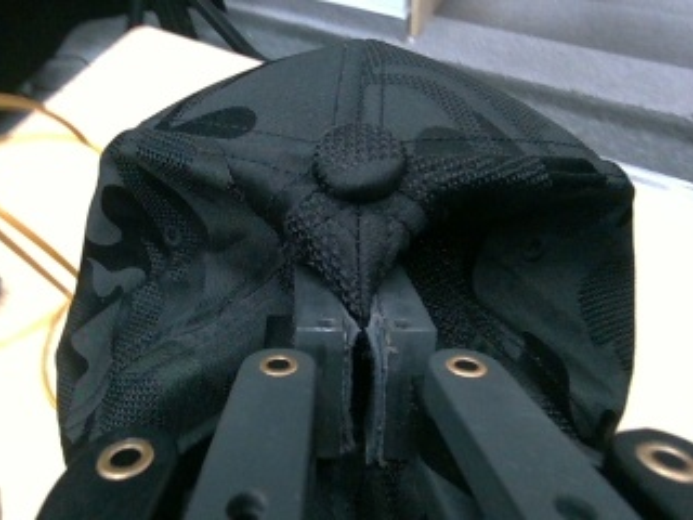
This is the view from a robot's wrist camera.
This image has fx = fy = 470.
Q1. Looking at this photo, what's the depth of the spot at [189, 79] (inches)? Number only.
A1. 23.3

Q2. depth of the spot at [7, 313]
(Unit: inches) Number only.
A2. 16.8

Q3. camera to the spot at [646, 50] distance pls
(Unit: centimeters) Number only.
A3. 145.7

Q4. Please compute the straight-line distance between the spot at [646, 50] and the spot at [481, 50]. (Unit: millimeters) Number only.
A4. 459

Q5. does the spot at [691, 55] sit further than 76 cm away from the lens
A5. yes

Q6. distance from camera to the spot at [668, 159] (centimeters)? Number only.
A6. 131.4

